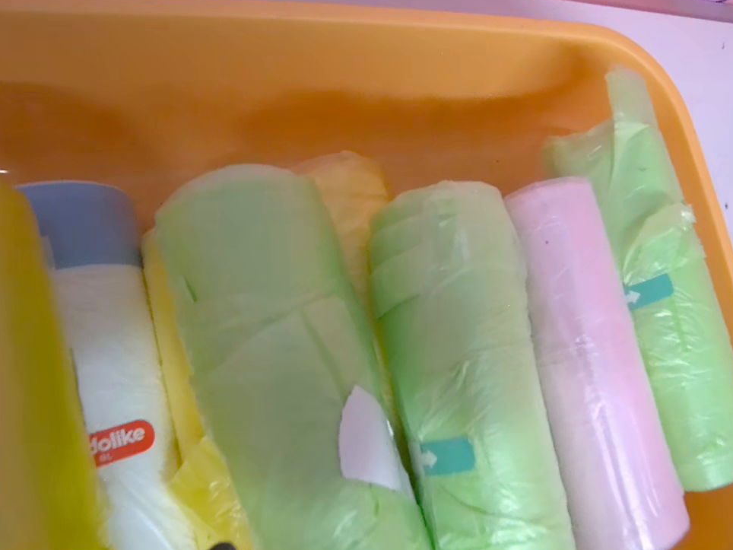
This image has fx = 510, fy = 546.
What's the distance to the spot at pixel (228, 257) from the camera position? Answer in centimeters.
15
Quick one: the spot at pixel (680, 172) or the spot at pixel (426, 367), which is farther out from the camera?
spot at pixel (680, 172)
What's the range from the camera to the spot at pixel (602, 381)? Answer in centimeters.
17
